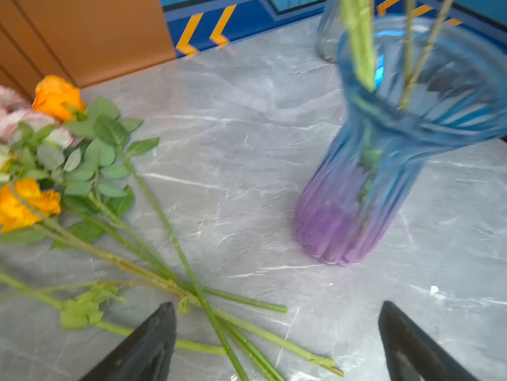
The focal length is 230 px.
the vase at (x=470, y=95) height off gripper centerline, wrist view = 0.072 metres up
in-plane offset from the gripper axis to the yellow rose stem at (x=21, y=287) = 0.268 metres left, then 0.108 metres down
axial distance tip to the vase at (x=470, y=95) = 0.084 metres
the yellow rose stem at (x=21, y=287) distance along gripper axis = 0.109 metres
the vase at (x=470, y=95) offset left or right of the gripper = 0.121 metres right
